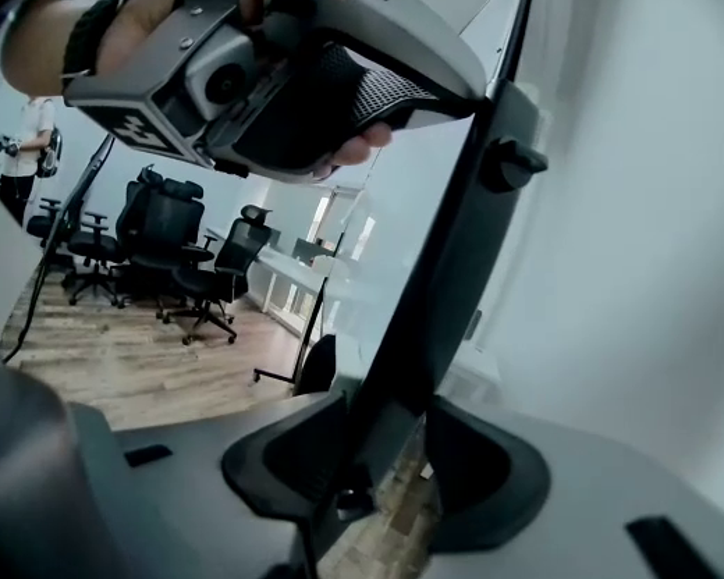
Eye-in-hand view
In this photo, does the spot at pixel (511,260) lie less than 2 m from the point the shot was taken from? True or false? True
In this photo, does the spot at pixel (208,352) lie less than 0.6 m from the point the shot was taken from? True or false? False
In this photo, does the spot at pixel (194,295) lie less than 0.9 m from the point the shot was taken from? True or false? False
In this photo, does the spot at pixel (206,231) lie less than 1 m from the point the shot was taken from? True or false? False
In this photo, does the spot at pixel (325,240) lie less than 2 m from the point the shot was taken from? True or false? False
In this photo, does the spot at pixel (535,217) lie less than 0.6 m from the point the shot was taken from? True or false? False
